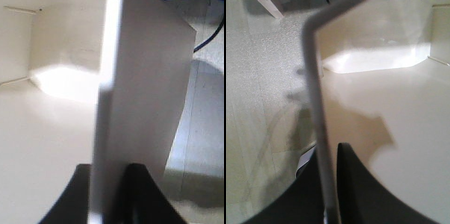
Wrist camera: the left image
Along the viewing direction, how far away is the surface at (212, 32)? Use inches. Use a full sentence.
The surface at (212, 32) appears at a camera distance of 35.0 inches.

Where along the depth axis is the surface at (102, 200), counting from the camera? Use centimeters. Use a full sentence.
From the lens, the surface at (102, 200) is about 9.3 centimeters away.

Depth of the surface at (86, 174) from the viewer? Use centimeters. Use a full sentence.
The camera is separated from the surface at (86, 174) by 10.7 centimeters.

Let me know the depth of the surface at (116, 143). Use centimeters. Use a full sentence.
The distance from the camera to the surface at (116, 143) is 11.0 centimeters.

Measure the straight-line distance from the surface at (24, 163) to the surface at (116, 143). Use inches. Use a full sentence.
The surface at (116, 143) lies at a distance from the surface at (24, 163) of about 8.9 inches.

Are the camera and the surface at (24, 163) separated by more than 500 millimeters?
nope

